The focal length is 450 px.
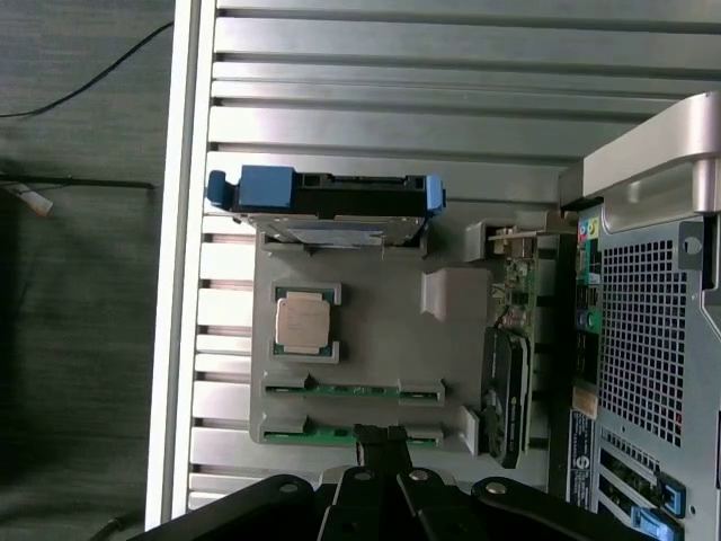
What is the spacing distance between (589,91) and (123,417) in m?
1.351

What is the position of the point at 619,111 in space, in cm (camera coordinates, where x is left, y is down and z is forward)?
(-22.1, -14.1, 37.5)

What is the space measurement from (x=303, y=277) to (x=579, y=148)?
0.259 metres

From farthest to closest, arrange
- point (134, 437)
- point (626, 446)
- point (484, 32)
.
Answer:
point (134, 437), point (484, 32), point (626, 446)

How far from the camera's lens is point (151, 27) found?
1.300m

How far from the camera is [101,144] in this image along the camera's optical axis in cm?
129.0

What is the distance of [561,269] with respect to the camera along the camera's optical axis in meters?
0.359

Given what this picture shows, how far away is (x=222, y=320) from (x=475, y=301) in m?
0.236

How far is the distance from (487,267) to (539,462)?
16.8 cm

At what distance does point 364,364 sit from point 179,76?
30.0 cm

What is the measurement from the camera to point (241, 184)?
224mm

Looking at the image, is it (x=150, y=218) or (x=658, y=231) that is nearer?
(x=658, y=231)

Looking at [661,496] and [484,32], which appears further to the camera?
[484,32]

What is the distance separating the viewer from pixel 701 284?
0.720 ft

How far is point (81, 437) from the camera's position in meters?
1.254

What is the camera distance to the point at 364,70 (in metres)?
0.385

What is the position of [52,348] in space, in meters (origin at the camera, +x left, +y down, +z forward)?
(0.888, 0.211, 1.268)

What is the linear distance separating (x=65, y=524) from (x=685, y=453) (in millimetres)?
1564

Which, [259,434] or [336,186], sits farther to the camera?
[259,434]

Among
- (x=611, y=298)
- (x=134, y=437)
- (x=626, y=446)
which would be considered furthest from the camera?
(x=134, y=437)

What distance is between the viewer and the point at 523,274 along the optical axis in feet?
1.005

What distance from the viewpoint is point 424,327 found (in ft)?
1.212

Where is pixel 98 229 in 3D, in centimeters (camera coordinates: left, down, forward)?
(75.7, -13.5, 127.7)
